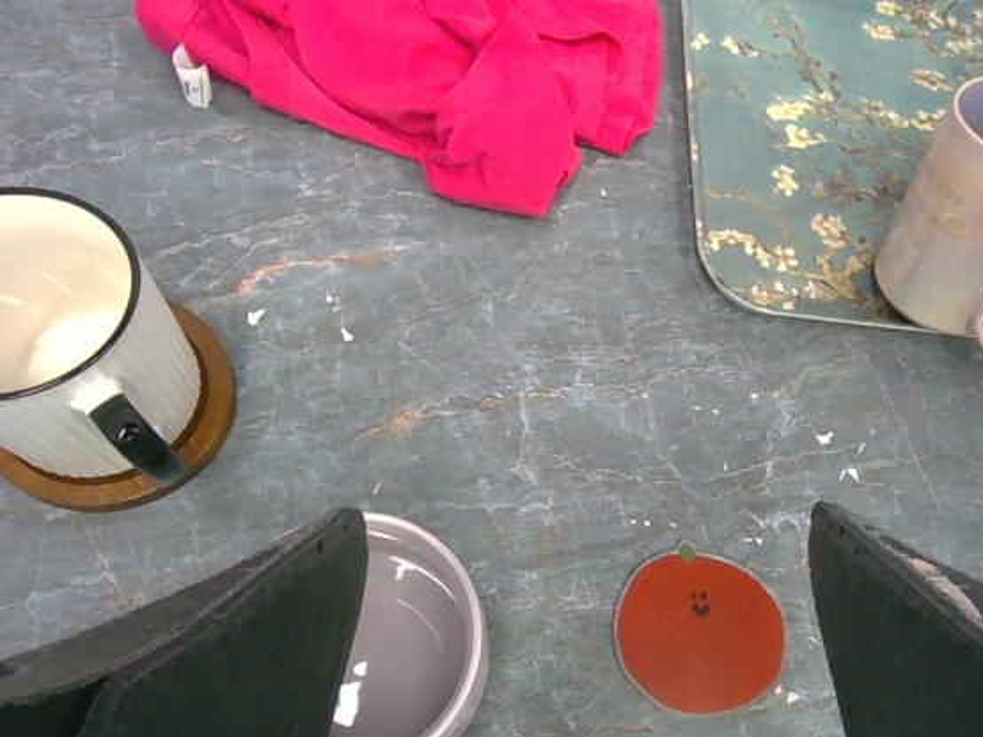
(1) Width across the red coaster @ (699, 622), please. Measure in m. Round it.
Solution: 0.08 metres
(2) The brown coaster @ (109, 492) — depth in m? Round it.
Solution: 0.34 metres
